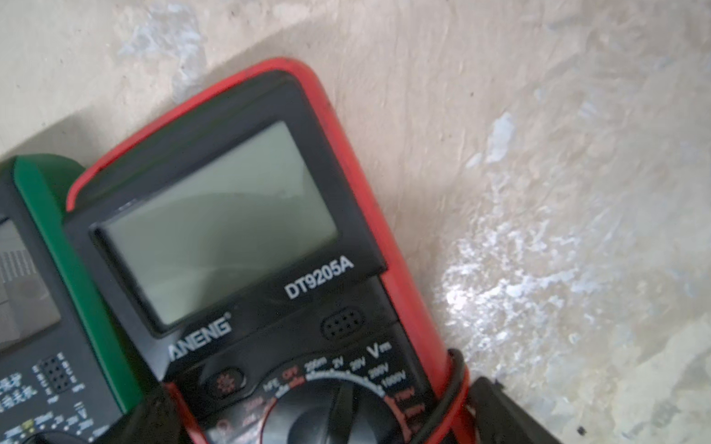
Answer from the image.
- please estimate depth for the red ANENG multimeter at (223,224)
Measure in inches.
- Estimated at 3.4 inches.
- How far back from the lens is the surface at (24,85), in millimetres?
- 109 millimetres from the camera.
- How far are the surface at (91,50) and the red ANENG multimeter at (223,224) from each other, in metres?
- Best guess: 0.089 metres.
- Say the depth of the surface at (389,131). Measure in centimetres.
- 11.5 centimetres from the camera.
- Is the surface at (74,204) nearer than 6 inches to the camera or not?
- Yes
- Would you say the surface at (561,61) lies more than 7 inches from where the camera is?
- No
